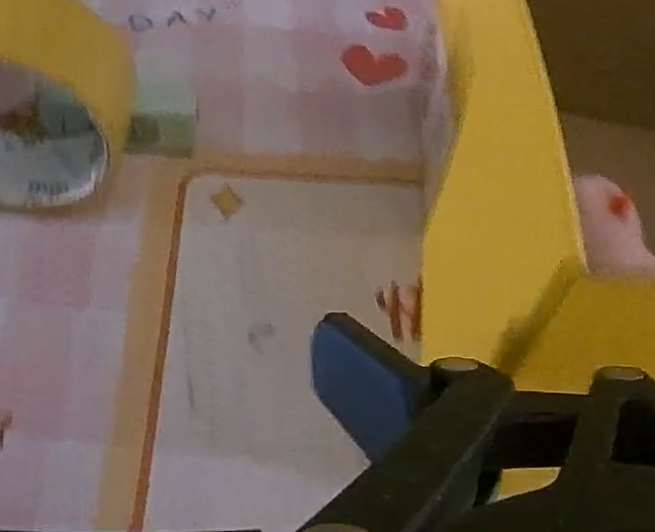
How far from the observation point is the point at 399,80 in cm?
37.2

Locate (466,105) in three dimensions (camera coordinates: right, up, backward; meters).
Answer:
(0.050, 0.053, -0.258)

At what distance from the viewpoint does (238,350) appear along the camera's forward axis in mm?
259

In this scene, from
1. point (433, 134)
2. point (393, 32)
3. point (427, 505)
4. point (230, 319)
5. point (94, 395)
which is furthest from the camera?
point (393, 32)

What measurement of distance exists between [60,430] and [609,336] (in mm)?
165

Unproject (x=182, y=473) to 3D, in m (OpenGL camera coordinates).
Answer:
(-0.042, -0.065, -0.227)

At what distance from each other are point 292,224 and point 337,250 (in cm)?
2.1

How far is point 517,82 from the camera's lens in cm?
19.9

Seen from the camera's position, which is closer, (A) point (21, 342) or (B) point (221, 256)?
(A) point (21, 342)

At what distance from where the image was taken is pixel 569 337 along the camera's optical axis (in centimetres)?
15.9

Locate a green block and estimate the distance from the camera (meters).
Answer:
(163, 113), 0.306 meters

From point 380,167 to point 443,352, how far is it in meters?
0.116

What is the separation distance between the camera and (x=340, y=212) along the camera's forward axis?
0.308 meters

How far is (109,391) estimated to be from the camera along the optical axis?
0.240 m

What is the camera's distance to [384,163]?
0.331 m

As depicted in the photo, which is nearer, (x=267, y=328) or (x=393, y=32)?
(x=267, y=328)

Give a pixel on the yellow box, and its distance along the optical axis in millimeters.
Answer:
(494,121), 217 millimeters

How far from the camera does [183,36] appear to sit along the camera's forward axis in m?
0.369

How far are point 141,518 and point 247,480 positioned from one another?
34mm
